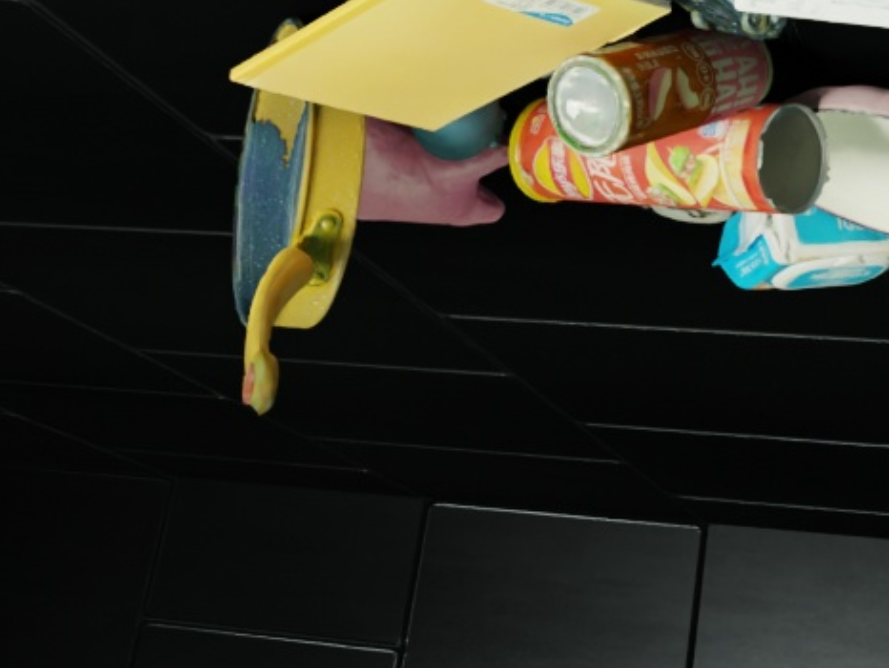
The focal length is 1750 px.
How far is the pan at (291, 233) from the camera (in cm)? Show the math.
Edge pixels: (301, 98), (263, 413)
Real span parallel to the image plane ≈ 18.7 cm
Span in pixels = sqrt((301 - 263)^2 + (413 - 98)^2) = 317 px
Depth = focal length * real span / span in pixels = 1750 * 18.7 / 317 = 103.2 cm
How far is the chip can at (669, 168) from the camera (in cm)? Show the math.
Edge pixels: (507, 154), (823, 156)
Real span parallel to the image plane ≈ 20.2 cm
Span in pixels = sqrt((823 - 507)^2 + (156 - 154)^2) = 316 px
Depth = focal length * real span / span in pixels = 1750 * 20.2 / 316 = 111.9 cm
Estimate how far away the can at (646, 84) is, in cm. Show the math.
Edge pixels: (549, 118), (768, 50)
Real span parallel to the image plane ≈ 12.9 cm
Span in pixels = sqrt((768 - 549)^2 + (118 - 50)^2) = 229 px
Depth = focal length * real span / span in pixels = 1750 * 12.9 / 229 = 98.6 cm
